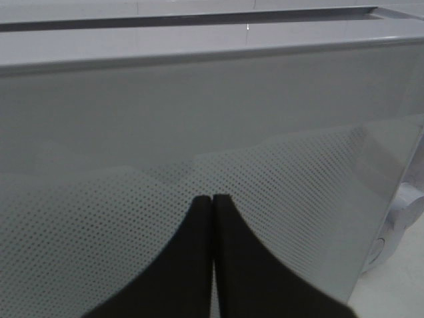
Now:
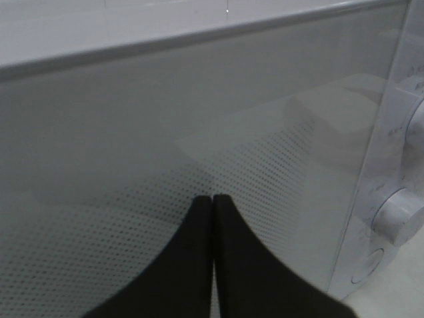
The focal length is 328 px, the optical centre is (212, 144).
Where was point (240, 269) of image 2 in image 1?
on the gripper
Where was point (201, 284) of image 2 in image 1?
on the gripper
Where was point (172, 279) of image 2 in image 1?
on the gripper
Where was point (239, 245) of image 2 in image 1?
on the gripper
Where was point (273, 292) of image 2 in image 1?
on the gripper
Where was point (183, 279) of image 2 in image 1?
on the gripper
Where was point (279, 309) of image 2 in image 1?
on the gripper
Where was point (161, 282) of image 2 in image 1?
on the gripper
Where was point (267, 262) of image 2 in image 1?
on the gripper
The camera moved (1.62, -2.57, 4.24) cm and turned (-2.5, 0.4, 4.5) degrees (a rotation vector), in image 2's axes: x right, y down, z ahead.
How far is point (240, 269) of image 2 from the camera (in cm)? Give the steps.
In image 1: it moves with the camera, so can't triangulate
Estimated depth ≈ 7.3 cm
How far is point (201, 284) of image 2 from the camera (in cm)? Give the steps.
In image 1: it moves with the camera, so can't triangulate
Estimated depth ≈ 6.8 cm
